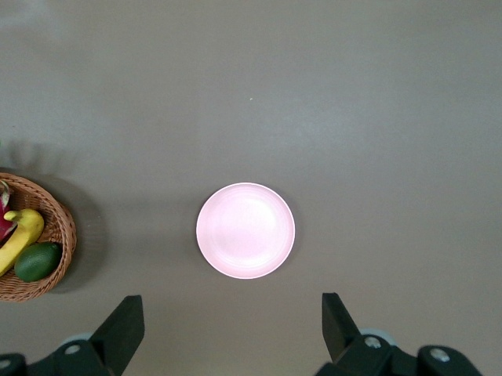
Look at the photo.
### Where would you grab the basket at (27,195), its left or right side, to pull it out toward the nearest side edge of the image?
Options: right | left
left

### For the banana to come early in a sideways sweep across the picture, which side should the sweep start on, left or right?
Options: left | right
left

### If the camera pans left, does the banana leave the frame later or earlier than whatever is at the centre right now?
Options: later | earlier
later

